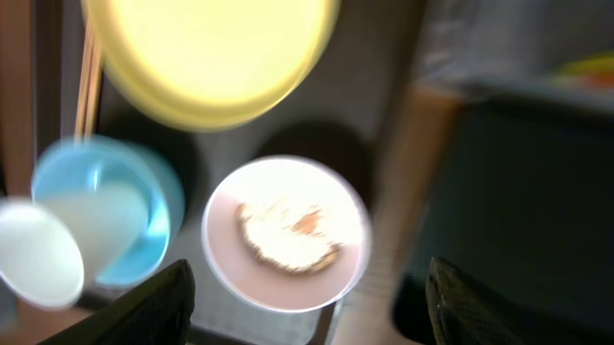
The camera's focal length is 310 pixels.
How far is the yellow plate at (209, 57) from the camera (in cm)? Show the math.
Actual size: about 16.2 cm
Opposite edges: (106, 64), (314, 64)
Apparent size = 314 - 106 = 208 px
Depth = focal length * actual size / apparent size = 310 * 16.2 / 208 = 24.1 cm
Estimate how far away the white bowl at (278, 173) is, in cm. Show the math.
Actual size: about 12.5 cm
Opposite edges: (286, 156), (286, 311)
Apparent size = 311 - 156 = 155 px
Depth = focal length * actual size / apparent size = 310 * 12.5 / 155 = 25.0 cm
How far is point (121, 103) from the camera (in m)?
0.267
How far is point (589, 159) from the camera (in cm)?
22.2
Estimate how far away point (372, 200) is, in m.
0.254
